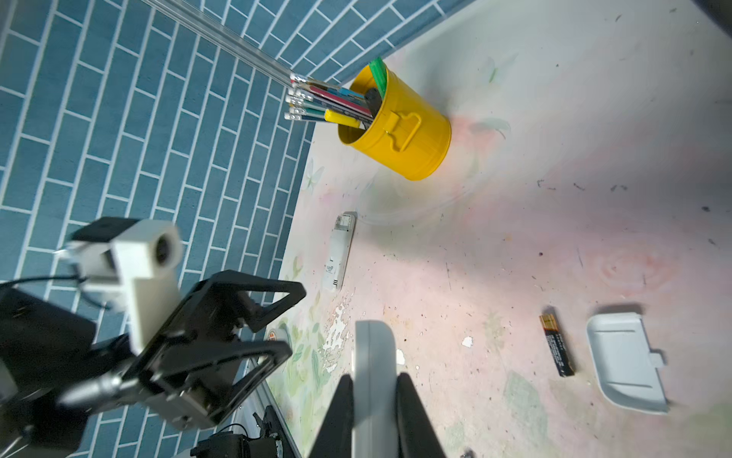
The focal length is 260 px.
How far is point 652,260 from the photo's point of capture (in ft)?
0.584

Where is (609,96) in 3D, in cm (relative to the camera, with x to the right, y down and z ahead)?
(19.7, -11.3, 21.6)

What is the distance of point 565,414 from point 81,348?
37.5 cm

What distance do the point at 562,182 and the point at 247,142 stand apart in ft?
2.308

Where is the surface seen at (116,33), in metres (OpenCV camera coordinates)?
(-0.514, -0.388, 0.519)

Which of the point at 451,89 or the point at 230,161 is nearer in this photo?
the point at 451,89

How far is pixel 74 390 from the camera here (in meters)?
0.204

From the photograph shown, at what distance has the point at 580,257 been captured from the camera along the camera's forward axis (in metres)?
0.209

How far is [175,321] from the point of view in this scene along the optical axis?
0.203 metres

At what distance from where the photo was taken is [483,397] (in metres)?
0.244

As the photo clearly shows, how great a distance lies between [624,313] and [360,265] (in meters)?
0.320

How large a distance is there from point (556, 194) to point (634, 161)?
0.052m

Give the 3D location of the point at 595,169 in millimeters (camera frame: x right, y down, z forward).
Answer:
(184, -55, 213)

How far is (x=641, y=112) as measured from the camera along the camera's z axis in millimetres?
198

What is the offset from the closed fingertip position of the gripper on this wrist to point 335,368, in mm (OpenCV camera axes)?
(-60, 149, 336)

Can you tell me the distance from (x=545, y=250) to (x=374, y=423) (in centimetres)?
22.4

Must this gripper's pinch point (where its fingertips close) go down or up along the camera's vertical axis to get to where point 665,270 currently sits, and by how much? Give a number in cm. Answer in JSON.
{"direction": "up", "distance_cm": 3.2}

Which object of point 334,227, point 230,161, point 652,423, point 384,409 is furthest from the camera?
point 230,161

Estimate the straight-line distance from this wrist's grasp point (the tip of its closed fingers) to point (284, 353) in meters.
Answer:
0.117

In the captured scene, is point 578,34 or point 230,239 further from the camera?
point 230,239

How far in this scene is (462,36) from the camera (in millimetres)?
359

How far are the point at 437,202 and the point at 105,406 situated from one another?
0.368 meters

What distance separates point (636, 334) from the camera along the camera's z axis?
0.175 m

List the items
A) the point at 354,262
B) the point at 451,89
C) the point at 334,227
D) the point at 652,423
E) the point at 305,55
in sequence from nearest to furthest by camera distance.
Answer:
1. the point at 652,423
2. the point at 451,89
3. the point at 354,262
4. the point at 334,227
5. the point at 305,55

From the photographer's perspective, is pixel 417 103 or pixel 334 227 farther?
pixel 334 227

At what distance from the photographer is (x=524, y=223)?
0.247m

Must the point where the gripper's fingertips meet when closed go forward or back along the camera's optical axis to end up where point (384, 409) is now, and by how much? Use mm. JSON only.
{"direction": "back", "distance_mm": 19}
